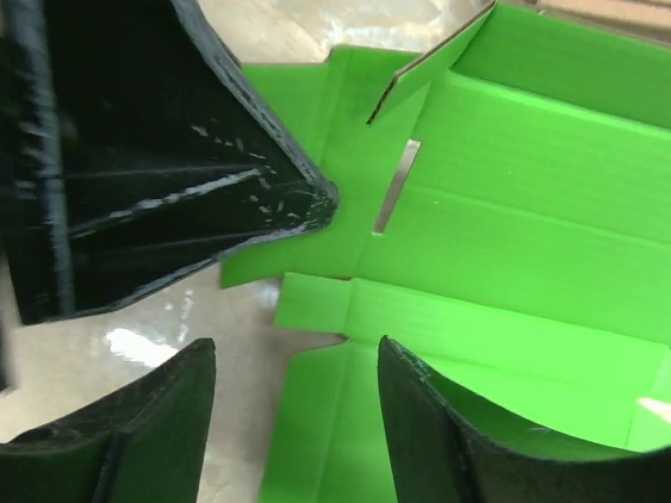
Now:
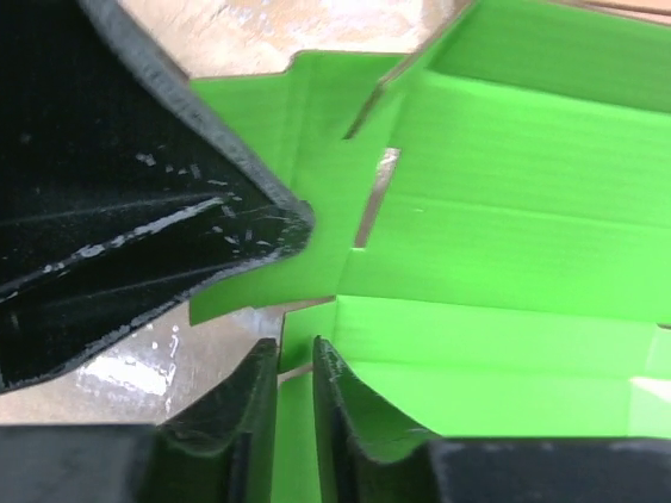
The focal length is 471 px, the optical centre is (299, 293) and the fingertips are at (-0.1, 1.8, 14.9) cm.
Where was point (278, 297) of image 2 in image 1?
[300, 271]
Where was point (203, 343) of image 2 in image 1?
[214, 308]
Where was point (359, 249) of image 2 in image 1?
[378, 234]
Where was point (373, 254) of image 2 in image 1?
[390, 240]
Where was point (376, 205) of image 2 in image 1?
[395, 193]
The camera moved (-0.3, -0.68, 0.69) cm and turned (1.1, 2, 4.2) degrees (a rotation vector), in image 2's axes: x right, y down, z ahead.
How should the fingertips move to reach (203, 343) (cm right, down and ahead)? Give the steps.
Match in image 1: (214, 308)
Lens distortion: small
With the camera's turn undone = (214, 308) rotated by (-1.1, -2, -4.2) degrees = (199, 324)
Shift in y = 324 − 343 = -19 px
Pixels from centre = 324 − 293 = 31 px
Depth = (focal length × move down − pixels from centre × move ahead) ÷ shift = (471 × (-0.68) − 31 × 0.69) ÷ (-19) = (-320.28 − 21.39) ÷ (-19) = -341.67 ÷ (-19) = 18.0 cm
Right of the camera = (x − centre x) × depth ÷ focal length = (203 − 299) × 18.0 ÷ 471 = -3.7 cm
Down from the camera = (y − centre y) × depth ÷ focal length = (343 − 293) × 18.0 ÷ 471 = 1.9 cm
From the fingertips = (right, down, depth) − fingertips = (-3.7, 1.9, 18.0) − (-0.1, 1.8, 14.9) = (-3.6, 0.1, 3.1) cm
Between the fingers? no
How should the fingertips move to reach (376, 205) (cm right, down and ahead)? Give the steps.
Match in image 1: (395, 193)
Lens distortion: small
With the camera's turn undone = (395, 193) rotated by (-1.1, -2, -4.2) degrees = (371, 197)
Shift in y = 197 − 205 = -8 px, too small to triangulate
Estimated depth ≈ 13.0 cm
Right of the camera = (x − centre x) × depth ÷ focal length = (376 − 299) × 13.0 ÷ 471 = 2.1 cm
Down from the camera = (y − centre y) × depth ÷ focal length = (205 − 293) × 13.0 ÷ 471 = -2.4 cm
From the fingertips = (right, down, depth) − fingertips = (2.1, -2.4, 13.0) − (-0.1, 1.8, 14.9) = (2.2, -4.2, -1.9) cm
Between the fingers? no
